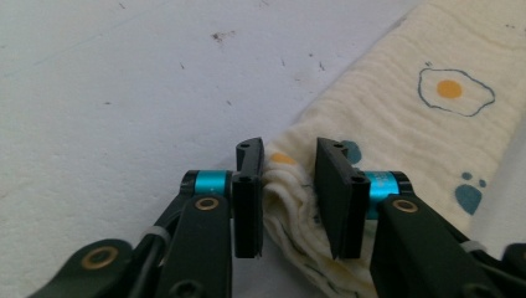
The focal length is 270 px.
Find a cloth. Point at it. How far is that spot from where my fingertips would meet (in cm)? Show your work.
Where the fingertips would meet: pixel (286, 166), depth ≈ 11.4 cm
Cloth: pixel (424, 104), depth ≈ 11.5 cm
Forward = object depth - fingertip depth = 11.5 - 11.4 = 0.1 cm
Right of the fingertips ≈ 6.0 cm
Down from the fingertips ≈ -2.6 cm
Total distance = √(forward² + right² + down²) = √(0.1² + 6.0² + (-2.6)²) = 6.5 cm
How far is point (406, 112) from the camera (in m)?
0.111
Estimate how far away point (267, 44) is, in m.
0.148
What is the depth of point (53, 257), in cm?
9.3
